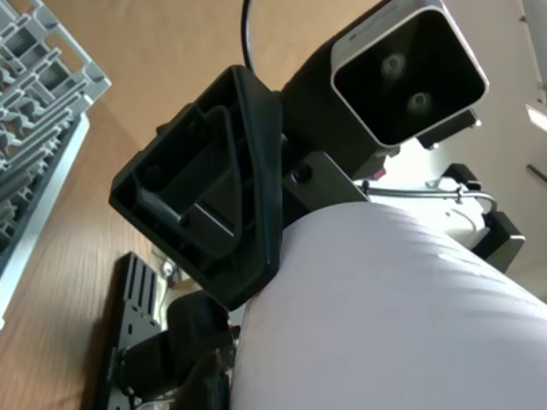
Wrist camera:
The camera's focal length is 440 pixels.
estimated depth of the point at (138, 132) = 892 mm
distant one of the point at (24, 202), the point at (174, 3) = the point at (174, 3)
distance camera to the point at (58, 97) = 627 mm
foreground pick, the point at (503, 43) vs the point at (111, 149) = the point at (111, 149)
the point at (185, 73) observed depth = 845 mm
